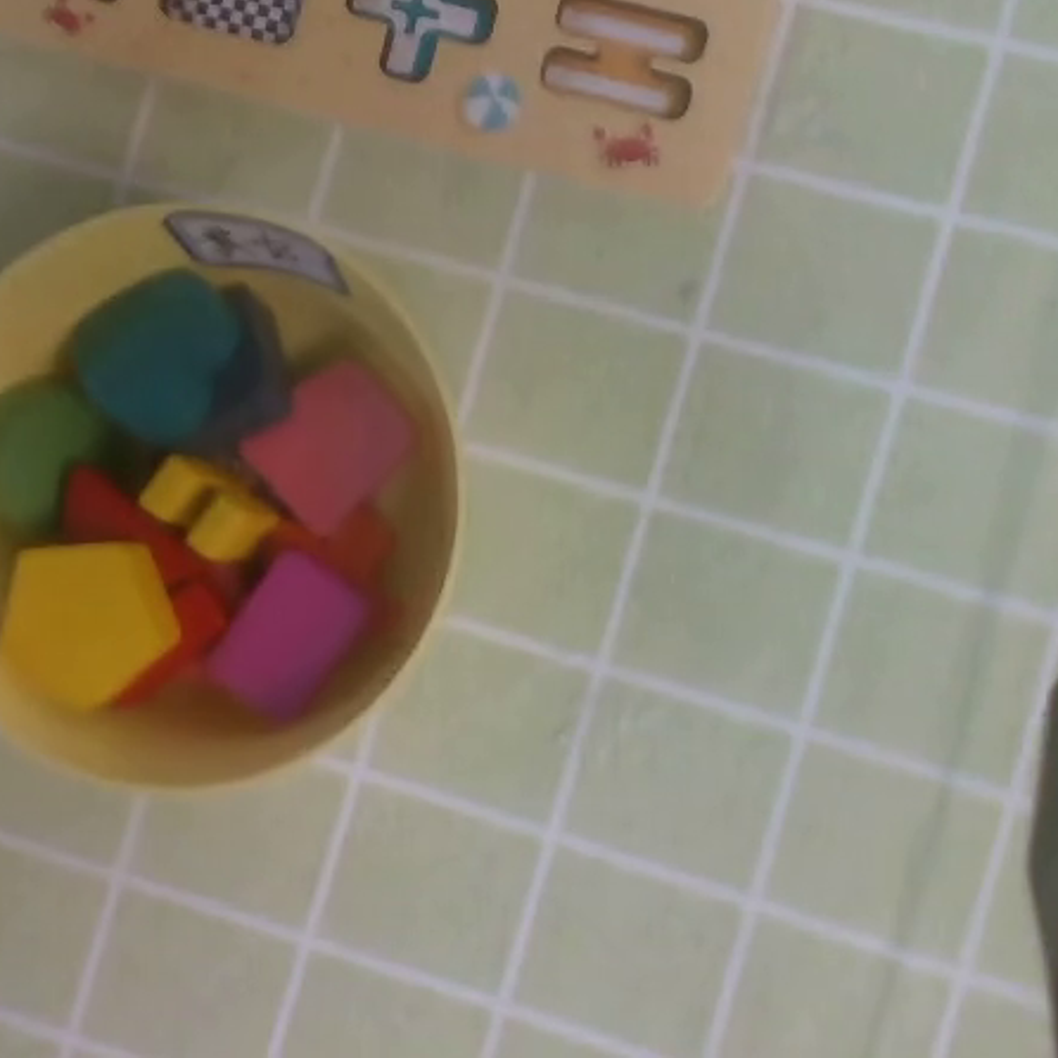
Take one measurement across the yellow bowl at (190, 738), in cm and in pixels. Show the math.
Actual size ≈ 12.5 cm
Opposite edges: (179, 207), (179, 786)
Size in pixels = 786 - 207 = 579 px
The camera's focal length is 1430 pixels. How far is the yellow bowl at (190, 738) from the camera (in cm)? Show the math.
Distance from the camera = focal length × actual size / size in pixels = 1430 × 12.5 / 579 = 30.9 cm
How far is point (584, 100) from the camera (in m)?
0.34
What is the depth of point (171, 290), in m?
0.32
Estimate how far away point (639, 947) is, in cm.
33.0
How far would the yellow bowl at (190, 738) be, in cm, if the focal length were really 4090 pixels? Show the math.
Distance from the camera = focal length × actual size / size in pixels = 4090 × 12.5 / 579 = 88.3 cm
